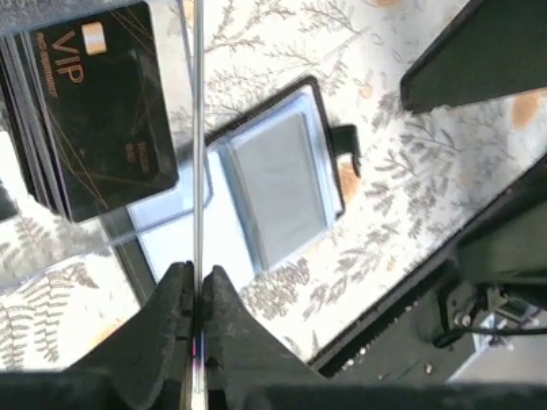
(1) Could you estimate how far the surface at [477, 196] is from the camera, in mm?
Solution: About 527 mm.
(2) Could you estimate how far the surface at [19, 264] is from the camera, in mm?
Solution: About 274 mm.
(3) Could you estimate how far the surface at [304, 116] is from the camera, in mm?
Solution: About 357 mm.
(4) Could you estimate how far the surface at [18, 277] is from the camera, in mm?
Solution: About 276 mm.
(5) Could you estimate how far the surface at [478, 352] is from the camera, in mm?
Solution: About 606 mm.
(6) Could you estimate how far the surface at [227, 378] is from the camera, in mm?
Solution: About 77 mm.
